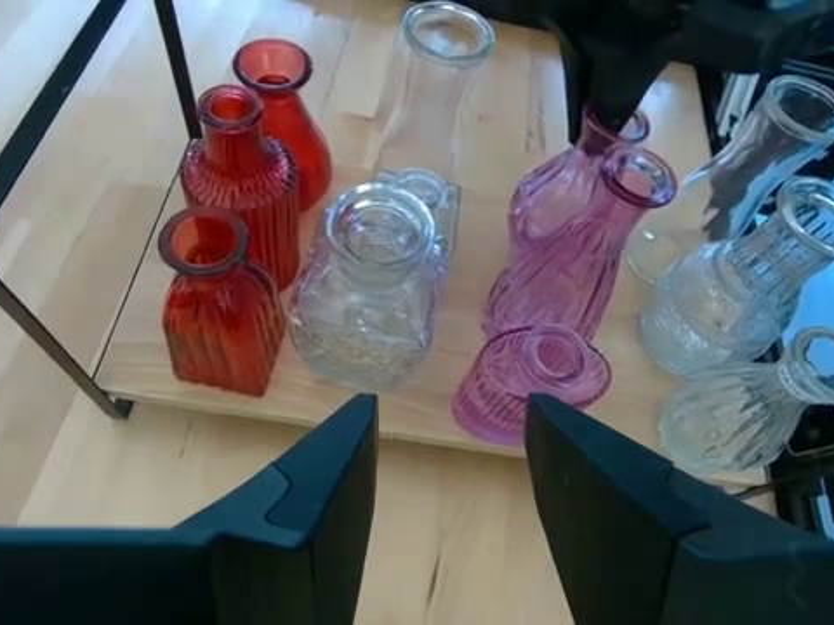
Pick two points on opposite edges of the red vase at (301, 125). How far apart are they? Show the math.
Real span ≈ 9.4 cm
Opposite edges: (260, 40), (330, 184)
Span in pixels = √((330 - 260)² + (184 - 40)²) = 160 px
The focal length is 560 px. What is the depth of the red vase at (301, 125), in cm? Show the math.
Distance = focal length × real span / span in pixels = 560 × 9.4 / 160 = 32.9 cm
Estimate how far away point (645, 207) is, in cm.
25.0
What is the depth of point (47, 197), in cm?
42.0
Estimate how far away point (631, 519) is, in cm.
6.7
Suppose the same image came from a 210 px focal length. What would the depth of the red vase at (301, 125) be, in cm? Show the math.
Distance = focal length × real span / span in pixels = 210 × 9.4 / 160 = 12.3 cm
